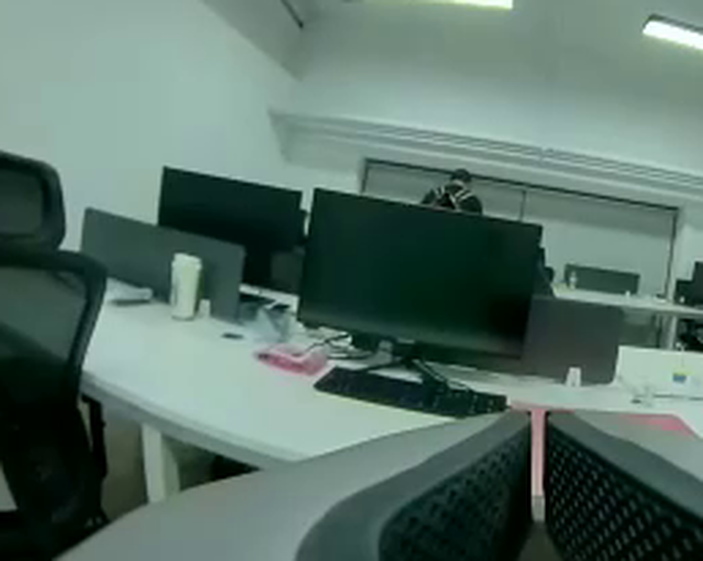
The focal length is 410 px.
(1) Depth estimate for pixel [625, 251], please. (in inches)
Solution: 145 inches
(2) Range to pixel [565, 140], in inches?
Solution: 139 inches
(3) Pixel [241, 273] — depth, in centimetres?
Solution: 141 centimetres
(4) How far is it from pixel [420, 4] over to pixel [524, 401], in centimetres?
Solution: 398 centimetres
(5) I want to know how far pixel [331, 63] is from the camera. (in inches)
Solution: 170 inches
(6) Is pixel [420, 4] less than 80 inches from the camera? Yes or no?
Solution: no
